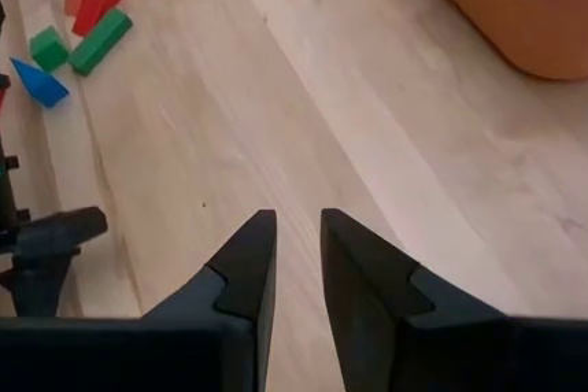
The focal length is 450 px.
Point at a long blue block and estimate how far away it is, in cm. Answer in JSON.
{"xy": [47, 89], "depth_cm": 42.5}
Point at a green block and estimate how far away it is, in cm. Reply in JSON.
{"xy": [85, 56], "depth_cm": 43.9}
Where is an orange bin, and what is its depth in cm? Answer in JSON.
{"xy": [568, 30], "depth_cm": 26.9}
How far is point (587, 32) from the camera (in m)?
0.264
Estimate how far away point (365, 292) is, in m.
0.071
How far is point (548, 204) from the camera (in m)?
0.292
